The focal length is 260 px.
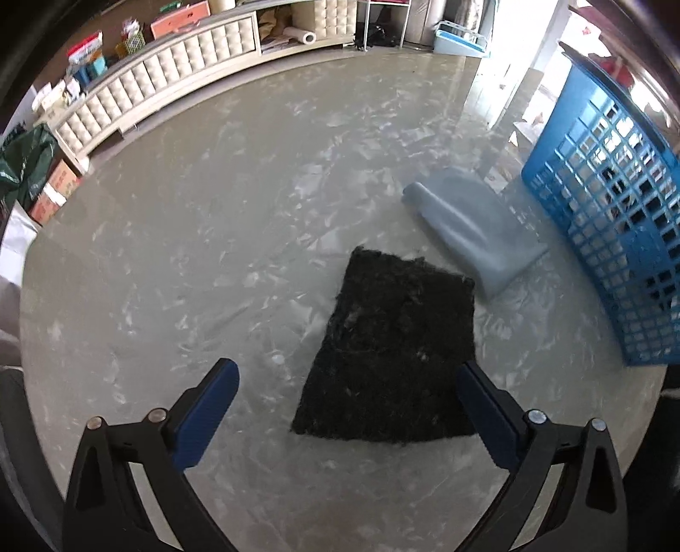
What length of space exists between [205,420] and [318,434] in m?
0.054

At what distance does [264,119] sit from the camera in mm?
194

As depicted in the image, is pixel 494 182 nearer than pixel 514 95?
Yes

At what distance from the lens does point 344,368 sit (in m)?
0.116

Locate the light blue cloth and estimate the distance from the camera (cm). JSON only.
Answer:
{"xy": [472, 232], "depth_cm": 15.2}

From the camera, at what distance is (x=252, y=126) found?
0.191 m

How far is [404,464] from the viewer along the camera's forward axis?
0.370 ft

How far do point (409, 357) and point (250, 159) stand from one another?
0.178m

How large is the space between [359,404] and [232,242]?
0.119 metres

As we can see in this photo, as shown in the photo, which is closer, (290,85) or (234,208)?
(234,208)

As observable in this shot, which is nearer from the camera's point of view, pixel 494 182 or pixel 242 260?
pixel 242 260

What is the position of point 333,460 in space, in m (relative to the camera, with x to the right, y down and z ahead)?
(-0.005, 0.091, 0.113)

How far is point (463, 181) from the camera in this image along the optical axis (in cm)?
17.3

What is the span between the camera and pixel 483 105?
231mm

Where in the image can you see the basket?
(616, 221)

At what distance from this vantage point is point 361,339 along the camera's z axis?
12.2 cm

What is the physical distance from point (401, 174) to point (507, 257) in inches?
3.76

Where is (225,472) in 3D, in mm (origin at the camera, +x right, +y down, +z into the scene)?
(-66, 105, 106)

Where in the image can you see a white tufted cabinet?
(170, 81)

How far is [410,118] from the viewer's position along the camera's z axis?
0.664ft
